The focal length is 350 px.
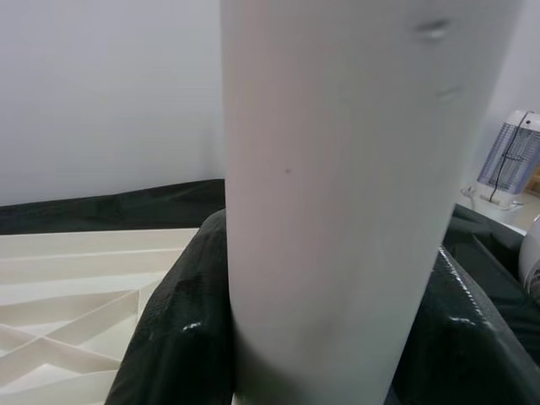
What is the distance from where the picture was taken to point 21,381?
0.894ft

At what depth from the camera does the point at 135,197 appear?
626mm

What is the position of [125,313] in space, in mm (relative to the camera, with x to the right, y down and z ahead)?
(-156, 116, 357)

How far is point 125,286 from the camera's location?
403 mm

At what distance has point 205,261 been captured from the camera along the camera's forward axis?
0.211ft

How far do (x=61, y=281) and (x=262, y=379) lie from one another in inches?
16.66

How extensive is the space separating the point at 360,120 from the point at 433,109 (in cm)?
1.1

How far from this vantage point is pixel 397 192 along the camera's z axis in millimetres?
55

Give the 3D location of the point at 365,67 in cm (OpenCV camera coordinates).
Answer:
(1.2, -1.8, 4.7)

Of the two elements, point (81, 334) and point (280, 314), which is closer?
point (280, 314)

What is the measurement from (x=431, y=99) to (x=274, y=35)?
0.024 meters

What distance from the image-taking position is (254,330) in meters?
0.057

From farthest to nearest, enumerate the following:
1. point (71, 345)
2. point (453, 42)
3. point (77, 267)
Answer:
1. point (77, 267)
2. point (71, 345)
3. point (453, 42)

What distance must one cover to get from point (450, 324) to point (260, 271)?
3.2 centimetres

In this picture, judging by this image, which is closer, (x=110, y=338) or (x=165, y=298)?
(x=165, y=298)

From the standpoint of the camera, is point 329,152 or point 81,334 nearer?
point 329,152

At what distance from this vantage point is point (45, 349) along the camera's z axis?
295mm

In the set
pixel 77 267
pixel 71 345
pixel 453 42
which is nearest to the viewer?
pixel 453 42

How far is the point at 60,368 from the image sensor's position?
0.944ft

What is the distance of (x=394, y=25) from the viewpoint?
44 mm

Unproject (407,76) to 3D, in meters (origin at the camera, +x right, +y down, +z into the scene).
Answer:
(0.018, -0.017, 0.047)
